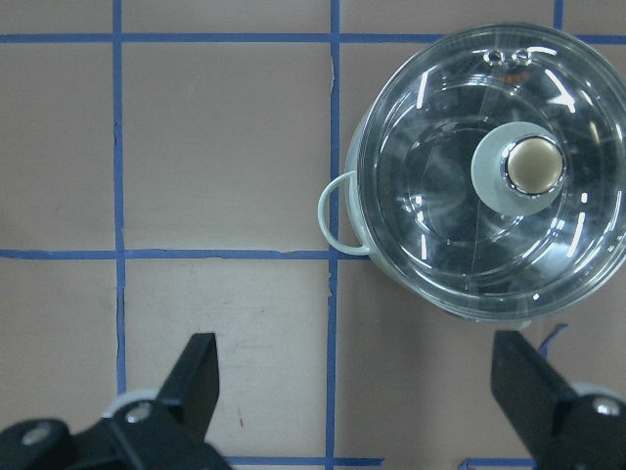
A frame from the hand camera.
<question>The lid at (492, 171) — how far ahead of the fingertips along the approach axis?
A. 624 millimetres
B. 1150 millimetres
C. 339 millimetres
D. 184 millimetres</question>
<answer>D. 184 millimetres</answer>
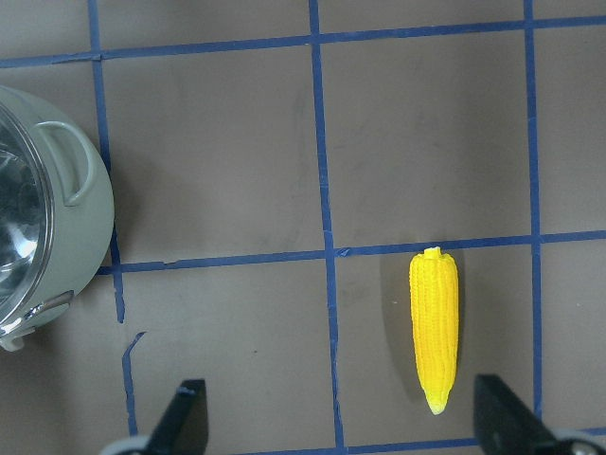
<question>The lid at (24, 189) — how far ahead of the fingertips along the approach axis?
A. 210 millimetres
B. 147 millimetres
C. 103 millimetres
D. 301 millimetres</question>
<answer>D. 301 millimetres</answer>
